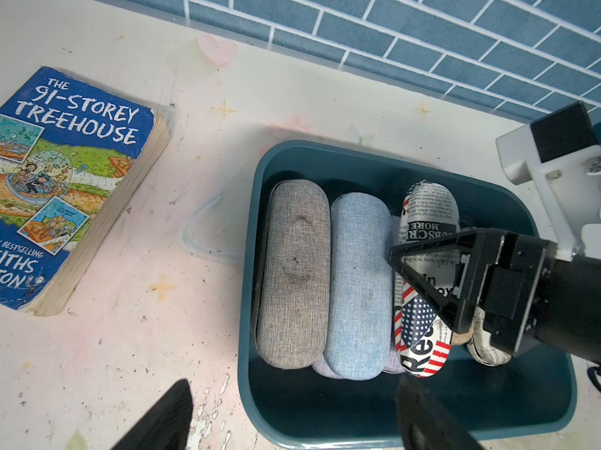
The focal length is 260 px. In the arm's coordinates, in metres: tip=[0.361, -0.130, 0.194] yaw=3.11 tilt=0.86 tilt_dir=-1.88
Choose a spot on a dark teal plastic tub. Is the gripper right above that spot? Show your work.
Dark teal plastic tub: at (518, 398)
Where the gripper would land: (250, 354)
Gap right in the image: about 0.301 m
Gap up in the image: about -0.050 m
Image right, in the arm's axes = (cos(yaw), sin(yaw)) = (cos(3.11), sin(3.11)) = (-1.000, 0.032)
Image up, in the arm's axes = (-sin(yaw), cos(yaw)) = (-0.032, -1.000)
Move = gap right * image right + gap up * image up = 0.301 * (-1.000, 0.032) + (-0.050) * (-0.032, -1.000) = (-0.299, 0.060) m
New position = tip + move = (0.361, -0.130) + (-0.299, 0.060) = (0.062, -0.070) m
Length of the move = sqrt((-0.299)^2 + 0.060^2) = 0.305 m
Lined up (within 0.02 m)? 0.305 >= 0.02, so no
